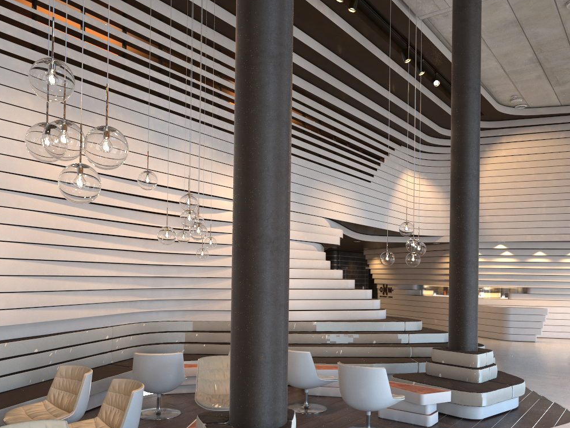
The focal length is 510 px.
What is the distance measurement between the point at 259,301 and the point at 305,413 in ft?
11.2

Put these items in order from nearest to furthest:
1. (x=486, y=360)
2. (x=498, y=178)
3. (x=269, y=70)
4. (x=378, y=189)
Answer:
(x=269, y=70), (x=486, y=360), (x=378, y=189), (x=498, y=178)

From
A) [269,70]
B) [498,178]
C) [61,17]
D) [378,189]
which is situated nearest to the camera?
[269,70]

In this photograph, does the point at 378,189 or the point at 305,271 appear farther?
the point at 378,189

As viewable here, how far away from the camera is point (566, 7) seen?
28.7 ft

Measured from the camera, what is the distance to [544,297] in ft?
47.4

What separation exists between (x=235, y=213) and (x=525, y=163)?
12.7m

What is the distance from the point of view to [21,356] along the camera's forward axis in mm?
5420

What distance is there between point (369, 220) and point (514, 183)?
4.69 m

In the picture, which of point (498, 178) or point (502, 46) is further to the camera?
point (498, 178)

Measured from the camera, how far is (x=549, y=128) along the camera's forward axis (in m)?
13.7

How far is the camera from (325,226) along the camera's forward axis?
414 inches

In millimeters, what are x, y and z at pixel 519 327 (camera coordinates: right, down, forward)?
(6336, 3061, 13460)

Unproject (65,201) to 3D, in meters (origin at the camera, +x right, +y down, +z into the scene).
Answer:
(-2.57, -0.14, 5.94)

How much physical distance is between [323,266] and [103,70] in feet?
16.9

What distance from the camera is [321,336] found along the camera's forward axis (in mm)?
8103

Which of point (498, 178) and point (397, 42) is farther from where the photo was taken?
point (498, 178)

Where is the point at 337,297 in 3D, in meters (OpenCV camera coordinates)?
(0.93, 1.49, 8.91)

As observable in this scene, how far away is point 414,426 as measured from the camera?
215 inches

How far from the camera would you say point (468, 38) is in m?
7.03

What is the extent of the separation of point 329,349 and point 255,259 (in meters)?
5.20

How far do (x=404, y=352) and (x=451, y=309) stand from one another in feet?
5.29

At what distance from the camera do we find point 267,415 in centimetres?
299
